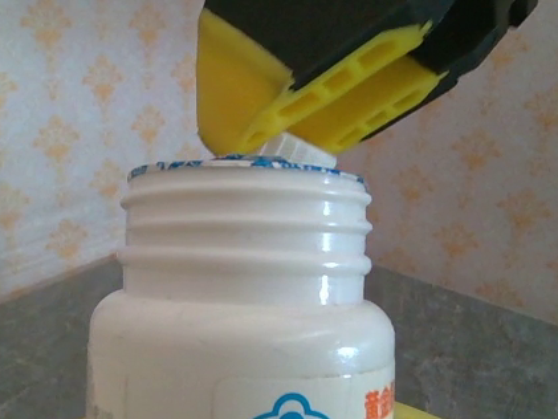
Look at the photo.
**In this picture, how far from the camera is the spot at pixel [172, 35]? [mm]**
Maybe 691 mm.

**Looking at this photo, would you say the spot at pixel [329, 12] is nearer to the camera than the white pill bottle at [237, 374]? Write 1 for yes and 0 for no.**
0

**Determine whether the spot at pixel [521, 292] is located at a distance greater than 400 mm from the camera. Write 1 for yes and 0 for no.**
1

**Let me know the depth of the spot at pixel [349, 98]. [mm]**
About 178 mm from the camera.

**From where the camera stands, is the spot at pixel [396, 316] or the spot at pixel [414, 114] closer?**
The spot at pixel [396, 316] is nearer.

**What's the camera depth reading for the spot at pixel [353, 332]? [mm]**
It's 59 mm away.

